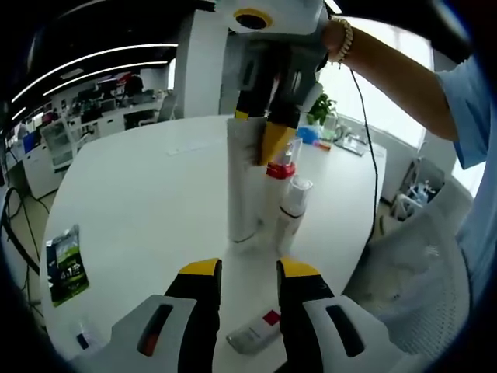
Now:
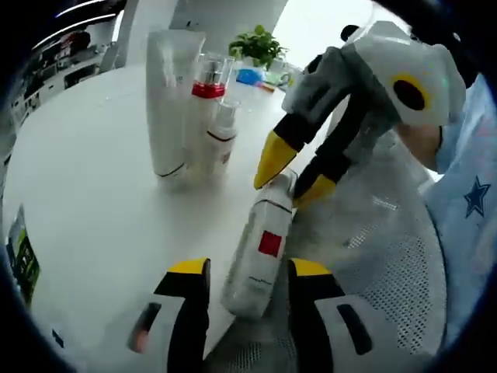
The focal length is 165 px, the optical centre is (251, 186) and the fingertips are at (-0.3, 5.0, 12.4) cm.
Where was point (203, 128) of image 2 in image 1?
[276, 203]
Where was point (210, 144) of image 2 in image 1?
[282, 219]
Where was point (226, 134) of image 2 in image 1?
[296, 211]
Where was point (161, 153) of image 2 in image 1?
[238, 223]
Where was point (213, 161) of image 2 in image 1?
[284, 233]
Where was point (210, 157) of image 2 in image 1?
[281, 229]
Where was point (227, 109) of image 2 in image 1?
[297, 190]
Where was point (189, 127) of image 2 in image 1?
[263, 201]
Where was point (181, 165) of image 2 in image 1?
[253, 233]
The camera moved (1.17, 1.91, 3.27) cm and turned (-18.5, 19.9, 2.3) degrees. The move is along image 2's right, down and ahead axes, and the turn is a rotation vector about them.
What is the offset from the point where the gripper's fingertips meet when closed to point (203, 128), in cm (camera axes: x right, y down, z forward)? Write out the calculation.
Match in image 1: (276, 203)
Lens distortion: too large to triangulate
Estimated depth ≈ 16.9 cm
Right of the camera ≈ -5.2 cm
Down from the camera ≈ -6.4 cm
Offset = (right, down, depth) − fingertips = (-5.2, -6.4, 16.9) − (-0.3, 5.0, 12.4) = (-4.9, -11.4, 4.5) cm
Between the fingers? no
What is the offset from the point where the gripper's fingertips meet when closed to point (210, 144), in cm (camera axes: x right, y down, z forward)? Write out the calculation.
Match in image 1: (282, 219)
Lens distortion: too large to triangulate
Estimated depth ≈ 17.6 cm
Right of the camera ≈ -4.5 cm
Down from the camera ≈ -4.7 cm
Offset = (right, down, depth) − fingertips = (-4.5, -4.7, 17.6) − (-0.3, 5.0, 12.4) = (-4.2, -9.7, 5.2) cm
Between the fingers? no
